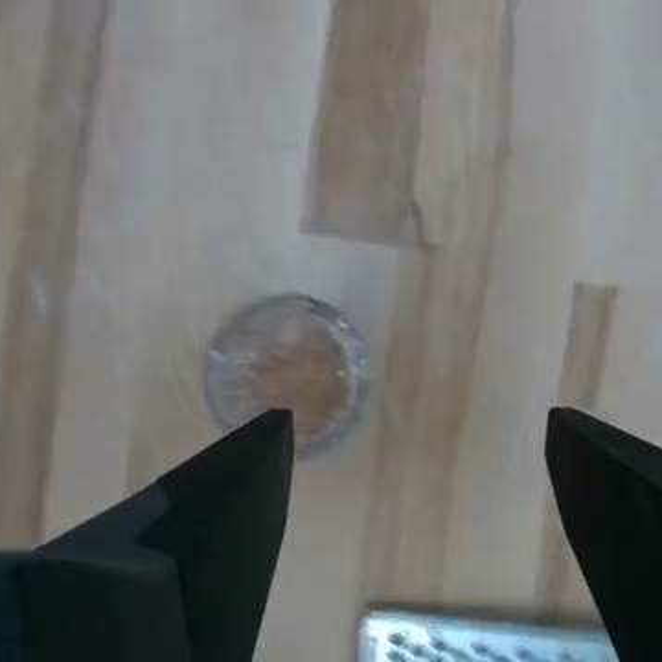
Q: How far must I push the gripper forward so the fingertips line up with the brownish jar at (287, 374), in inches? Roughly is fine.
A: The brownish jar at (287, 374): 3 inches.
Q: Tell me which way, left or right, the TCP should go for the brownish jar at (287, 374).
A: The brownish jar at (287, 374)? left.
